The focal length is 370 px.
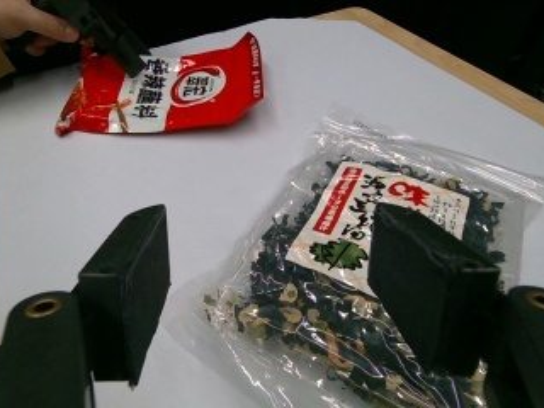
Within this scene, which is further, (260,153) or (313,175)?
(260,153)

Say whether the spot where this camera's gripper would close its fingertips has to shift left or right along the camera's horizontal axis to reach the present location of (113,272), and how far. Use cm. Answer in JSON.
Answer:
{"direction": "left", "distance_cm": 2.8}

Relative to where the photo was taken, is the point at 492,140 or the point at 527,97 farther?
the point at 527,97

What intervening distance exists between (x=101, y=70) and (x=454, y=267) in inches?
17.31

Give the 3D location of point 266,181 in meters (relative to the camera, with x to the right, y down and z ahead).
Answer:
(-0.006, -0.020, 0.324)

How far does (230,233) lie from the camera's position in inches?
11.21

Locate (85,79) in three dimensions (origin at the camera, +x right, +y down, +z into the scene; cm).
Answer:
(-20.6, -13.8, 39.0)

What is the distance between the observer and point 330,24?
1.789 ft

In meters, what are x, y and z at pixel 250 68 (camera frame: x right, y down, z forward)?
(-0.025, -0.153, 0.418)

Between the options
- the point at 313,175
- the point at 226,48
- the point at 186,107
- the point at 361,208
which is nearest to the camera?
the point at 361,208

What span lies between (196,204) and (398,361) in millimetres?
184

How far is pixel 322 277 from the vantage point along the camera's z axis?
231 millimetres

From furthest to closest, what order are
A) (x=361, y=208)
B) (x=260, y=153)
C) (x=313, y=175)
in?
(x=260, y=153) → (x=313, y=175) → (x=361, y=208)

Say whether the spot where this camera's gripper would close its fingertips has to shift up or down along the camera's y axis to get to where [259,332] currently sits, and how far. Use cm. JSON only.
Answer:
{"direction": "down", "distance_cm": 6.9}

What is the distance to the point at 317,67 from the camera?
18.16 inches

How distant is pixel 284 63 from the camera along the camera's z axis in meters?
0.464

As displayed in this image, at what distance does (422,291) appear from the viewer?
0.079 m

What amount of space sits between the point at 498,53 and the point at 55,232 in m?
1.640

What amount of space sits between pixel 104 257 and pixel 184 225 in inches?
8.73

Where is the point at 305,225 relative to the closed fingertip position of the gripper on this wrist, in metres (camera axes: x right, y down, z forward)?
(0.024, 0.009, 0.155)

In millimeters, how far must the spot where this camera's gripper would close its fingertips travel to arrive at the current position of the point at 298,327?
124

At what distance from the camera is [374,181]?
0.982ft

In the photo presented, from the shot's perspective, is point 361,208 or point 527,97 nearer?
point 361,208

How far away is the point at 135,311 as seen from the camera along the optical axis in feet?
0.231

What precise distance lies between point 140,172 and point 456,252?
298mm

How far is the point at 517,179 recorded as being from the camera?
0.329 metres

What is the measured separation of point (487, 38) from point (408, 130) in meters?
1.346
